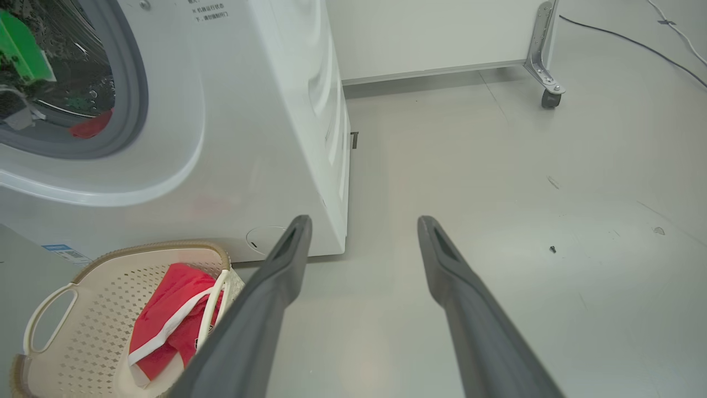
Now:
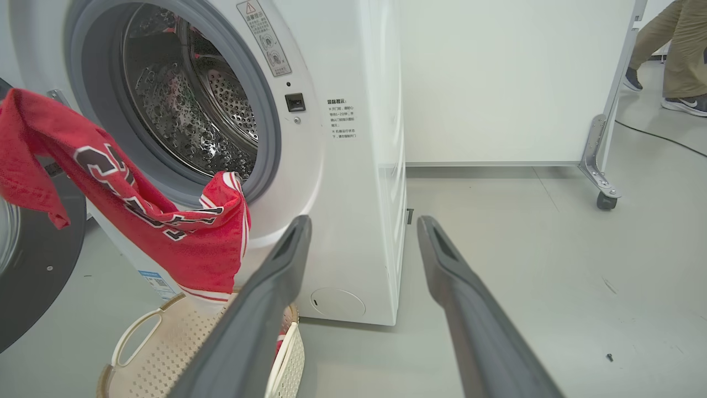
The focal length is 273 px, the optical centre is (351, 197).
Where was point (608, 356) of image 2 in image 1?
[552, 248]
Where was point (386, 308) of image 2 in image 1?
[331, 238]
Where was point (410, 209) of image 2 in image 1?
[354, 132]
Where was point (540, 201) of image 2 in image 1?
[487, 107]
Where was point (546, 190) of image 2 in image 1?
[493, 95]
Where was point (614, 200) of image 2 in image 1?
[558, 96]
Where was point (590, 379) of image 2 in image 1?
[535, 272]
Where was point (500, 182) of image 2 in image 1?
[447, 91]
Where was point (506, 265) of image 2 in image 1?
[454, 175]
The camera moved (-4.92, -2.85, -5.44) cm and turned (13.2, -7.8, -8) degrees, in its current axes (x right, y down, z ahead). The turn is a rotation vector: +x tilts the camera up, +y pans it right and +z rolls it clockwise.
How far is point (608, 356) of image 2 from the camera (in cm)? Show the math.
Match in image 1: (552, 248)
Lens distortion: too large to triangulate
Estimated depth ≈ 40.9 cm
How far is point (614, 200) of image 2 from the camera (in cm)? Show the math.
Match in image 1: (558, 96)
Lens distortion: too large to triangulate
Estimated depth ≈ 66.3 cm
